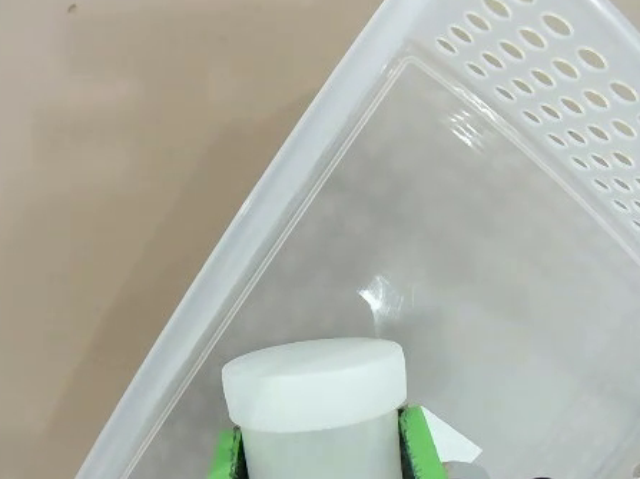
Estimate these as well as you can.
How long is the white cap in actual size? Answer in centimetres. 4.5 centimeters
